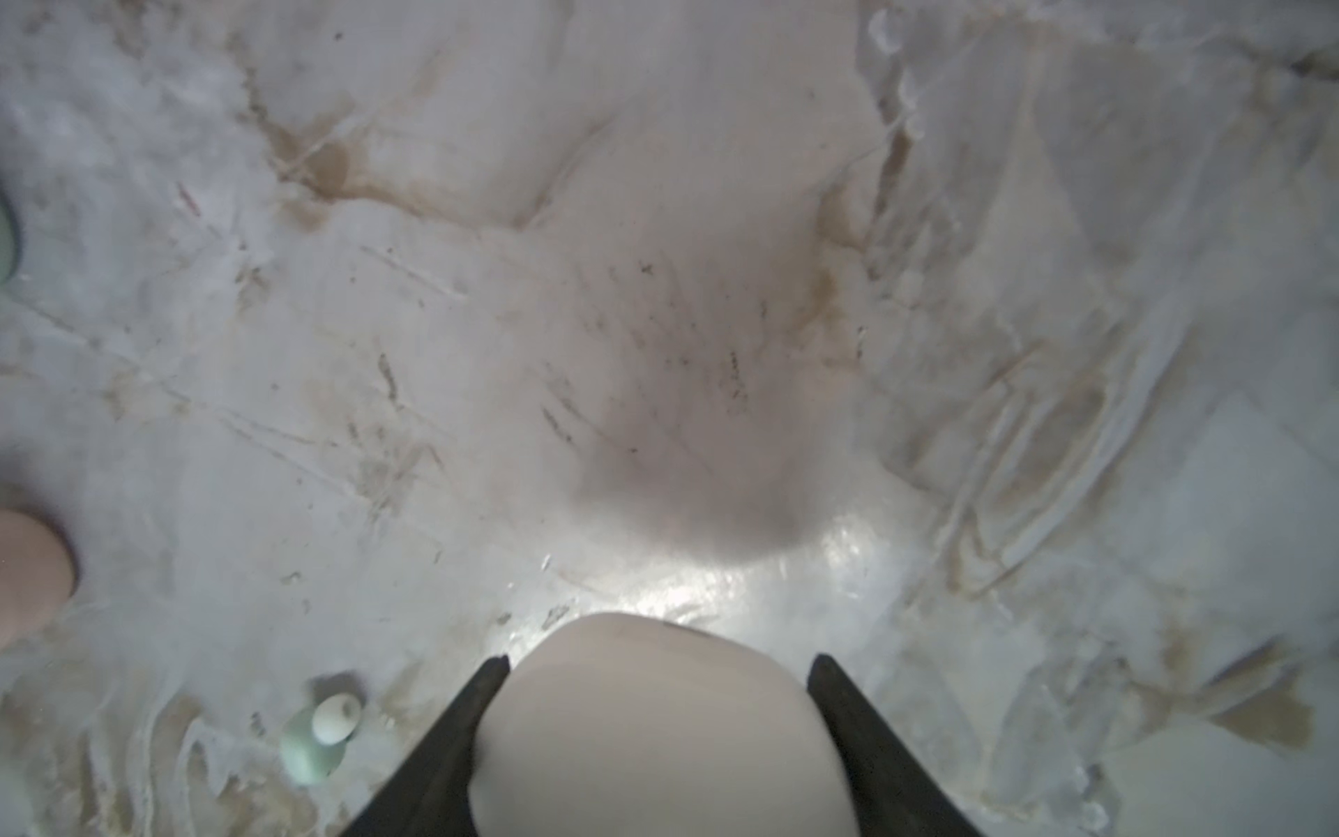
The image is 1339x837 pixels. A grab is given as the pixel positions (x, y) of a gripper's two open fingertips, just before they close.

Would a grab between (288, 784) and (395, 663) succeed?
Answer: Yes

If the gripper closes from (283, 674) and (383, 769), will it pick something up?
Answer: Yes

